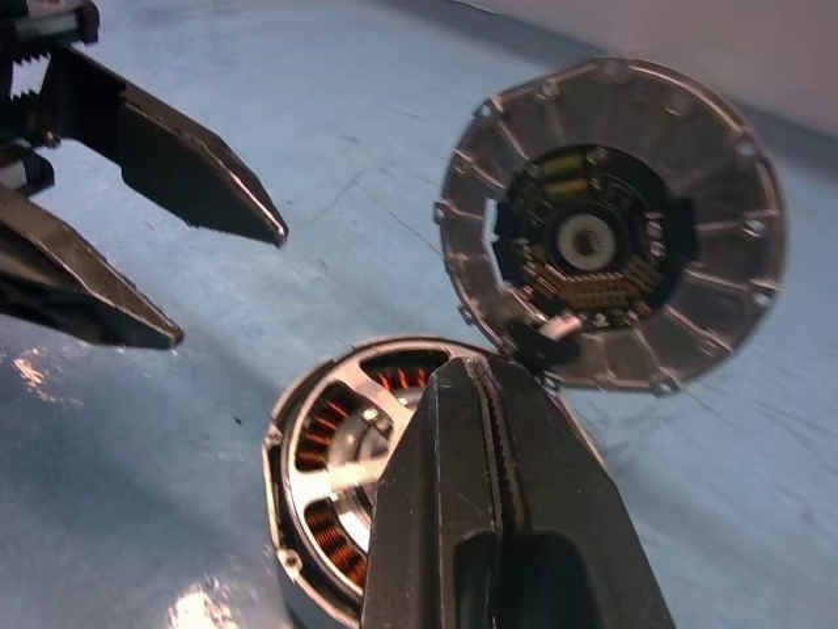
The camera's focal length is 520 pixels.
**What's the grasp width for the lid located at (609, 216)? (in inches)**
Approximately 3.5 in.

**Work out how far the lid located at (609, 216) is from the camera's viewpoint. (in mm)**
Approximately 133 mm.

